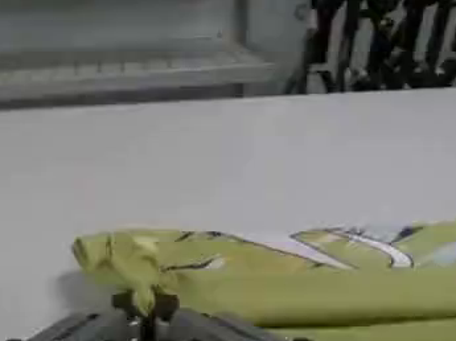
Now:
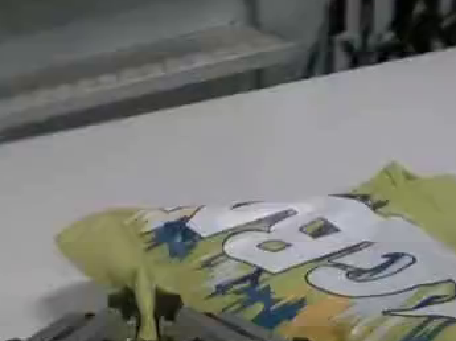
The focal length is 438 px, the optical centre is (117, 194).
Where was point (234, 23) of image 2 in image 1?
[221, 36]
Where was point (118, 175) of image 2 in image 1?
[71, 157]
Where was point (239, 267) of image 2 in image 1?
moved
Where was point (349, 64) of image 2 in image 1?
[324, 94]
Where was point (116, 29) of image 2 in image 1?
[107, 23]
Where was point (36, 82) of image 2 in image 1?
[18, 62]
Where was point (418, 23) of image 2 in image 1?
[394, 65]
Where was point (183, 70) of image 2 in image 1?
[163, 73]
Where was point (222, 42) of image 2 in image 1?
[207, 53]
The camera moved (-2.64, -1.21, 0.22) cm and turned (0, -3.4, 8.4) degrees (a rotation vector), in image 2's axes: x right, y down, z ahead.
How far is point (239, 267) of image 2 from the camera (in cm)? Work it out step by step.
In image 1: it moved, so can't triangulate
Depth by eye ≈ 27.4 cm
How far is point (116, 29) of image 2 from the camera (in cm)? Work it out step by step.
In image 1: (107, 23)
Lens distortion: small
Corrected for the turn = (107, 23) rotated by (0, 3.4, -8.4) degrees = (108, 25)
Shift in x = 108 − 116 = -8 px, too small to triangulate
Depth by eye ≈ 132.2 cm
